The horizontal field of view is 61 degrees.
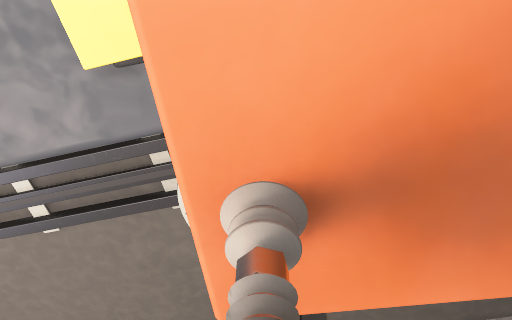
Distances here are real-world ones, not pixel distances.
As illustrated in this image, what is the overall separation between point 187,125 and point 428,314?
5.977 feet

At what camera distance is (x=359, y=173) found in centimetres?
11.6

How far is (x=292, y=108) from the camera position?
107mm

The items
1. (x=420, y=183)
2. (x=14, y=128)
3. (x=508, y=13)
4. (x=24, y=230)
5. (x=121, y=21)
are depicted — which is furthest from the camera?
(x=24, y=230)

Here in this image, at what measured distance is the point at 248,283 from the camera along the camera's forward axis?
0.096 metres

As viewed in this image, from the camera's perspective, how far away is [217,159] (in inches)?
4.51

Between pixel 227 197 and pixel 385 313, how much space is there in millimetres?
1749

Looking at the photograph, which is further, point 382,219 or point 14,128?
point 14,128

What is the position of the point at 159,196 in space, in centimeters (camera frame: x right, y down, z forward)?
(-30.1, 11.4, 136.9)

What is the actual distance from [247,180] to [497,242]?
0.250 ft

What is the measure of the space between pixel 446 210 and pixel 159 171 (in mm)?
1249

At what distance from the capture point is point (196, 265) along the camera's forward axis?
1.571 metres

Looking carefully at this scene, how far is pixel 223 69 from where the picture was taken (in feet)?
0.334

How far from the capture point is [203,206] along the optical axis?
12.3 cm

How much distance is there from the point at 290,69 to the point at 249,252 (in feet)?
0.146

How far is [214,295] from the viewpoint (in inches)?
5.56

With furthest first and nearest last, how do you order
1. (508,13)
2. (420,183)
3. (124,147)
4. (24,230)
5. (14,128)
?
(24,230)
(124,147)
(14,128)
(420,183)
(508,13)

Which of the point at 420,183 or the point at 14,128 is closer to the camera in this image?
the point at 420,183

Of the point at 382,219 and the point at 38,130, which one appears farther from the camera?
the point at 38,130

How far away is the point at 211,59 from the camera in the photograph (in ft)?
0.330

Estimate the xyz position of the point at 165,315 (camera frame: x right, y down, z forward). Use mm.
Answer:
(-355, 610, 1721)

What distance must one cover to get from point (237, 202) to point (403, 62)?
0.055 metres

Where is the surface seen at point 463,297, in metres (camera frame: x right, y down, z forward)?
(0.066, 0.044, 0.140)
